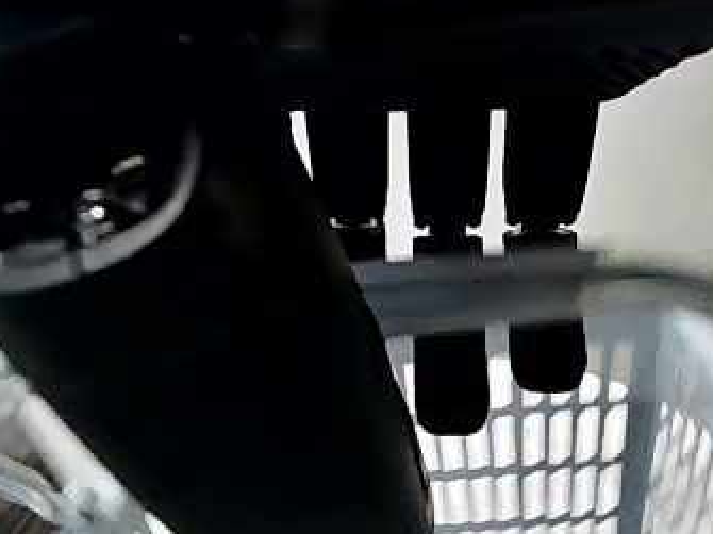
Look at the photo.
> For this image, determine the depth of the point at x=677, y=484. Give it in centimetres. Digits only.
29.0
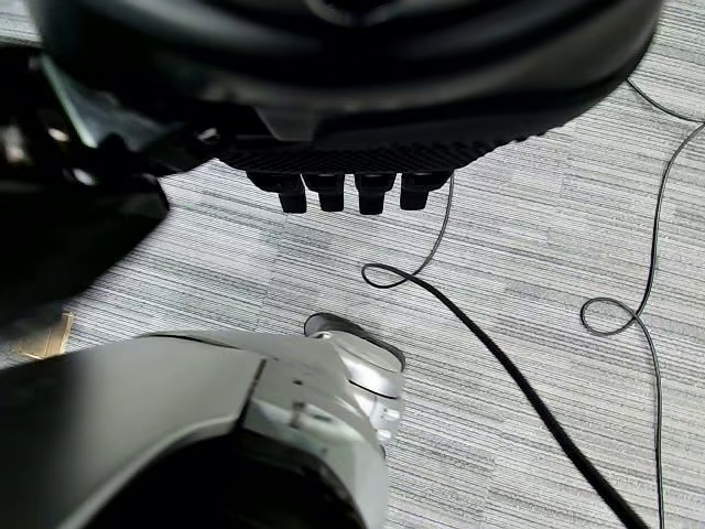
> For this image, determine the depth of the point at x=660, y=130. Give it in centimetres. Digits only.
58.8
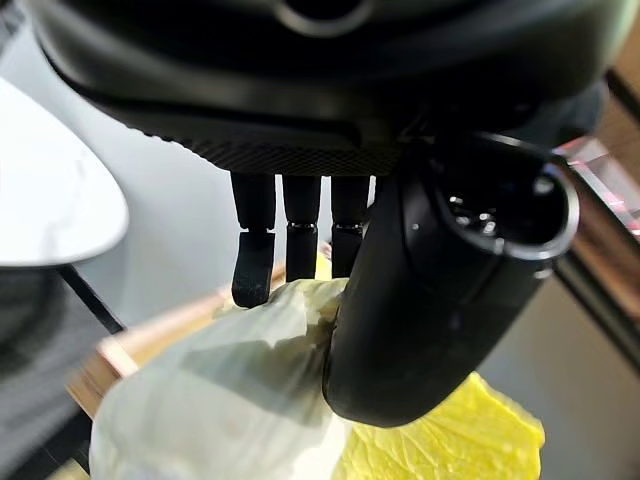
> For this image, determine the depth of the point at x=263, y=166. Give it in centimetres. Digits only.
9.0
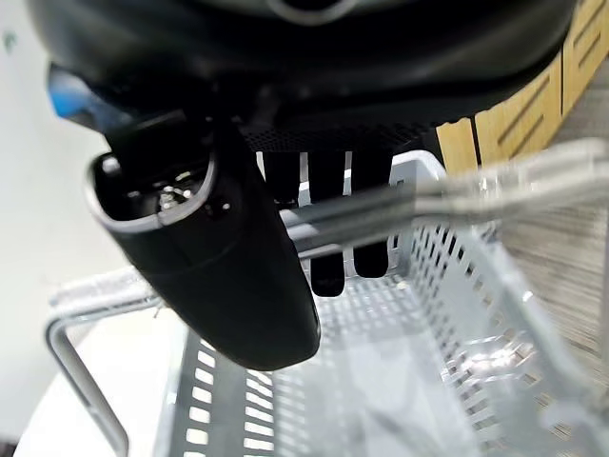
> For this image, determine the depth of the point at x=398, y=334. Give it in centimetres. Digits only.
37.6
